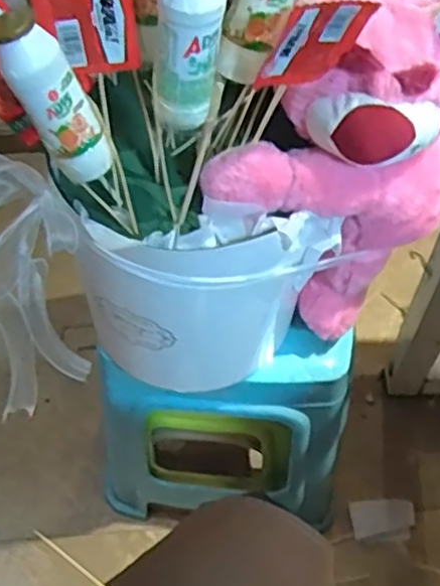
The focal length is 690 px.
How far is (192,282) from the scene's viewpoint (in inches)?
21.26

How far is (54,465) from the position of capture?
106.1cm

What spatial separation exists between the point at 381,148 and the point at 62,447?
2.511ft

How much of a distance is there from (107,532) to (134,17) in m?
0.815

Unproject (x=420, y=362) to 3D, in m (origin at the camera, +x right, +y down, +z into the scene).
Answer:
(0.305, 0.106, 1.076)

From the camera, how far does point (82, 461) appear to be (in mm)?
1075

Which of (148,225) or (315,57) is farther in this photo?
(148,225)

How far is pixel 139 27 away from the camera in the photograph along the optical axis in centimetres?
41.5

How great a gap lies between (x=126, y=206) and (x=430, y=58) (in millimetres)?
227

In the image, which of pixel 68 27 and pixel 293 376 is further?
pixel 293 376

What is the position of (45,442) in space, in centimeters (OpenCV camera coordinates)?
(-26.7, 22.9, 105.4)

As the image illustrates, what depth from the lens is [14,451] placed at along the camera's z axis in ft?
3.472

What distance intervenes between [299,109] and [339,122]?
0.036 m

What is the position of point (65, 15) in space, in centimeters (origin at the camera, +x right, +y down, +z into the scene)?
(-9.4, -16.9, 40.6)

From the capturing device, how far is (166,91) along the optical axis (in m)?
0.420

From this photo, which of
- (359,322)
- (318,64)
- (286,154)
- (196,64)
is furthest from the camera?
(359,322)

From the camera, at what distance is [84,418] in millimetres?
1137

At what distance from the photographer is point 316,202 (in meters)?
0.503

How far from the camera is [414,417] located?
45.36 inches

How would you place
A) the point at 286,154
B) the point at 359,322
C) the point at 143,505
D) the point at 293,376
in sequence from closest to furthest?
the point at 286,154 → the point at 293,376 → the point at 143,505 → the point at 359,322

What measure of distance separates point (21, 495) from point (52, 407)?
0.147 m

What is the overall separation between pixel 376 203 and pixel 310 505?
0.638 meters

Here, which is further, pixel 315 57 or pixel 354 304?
pixel 354 304
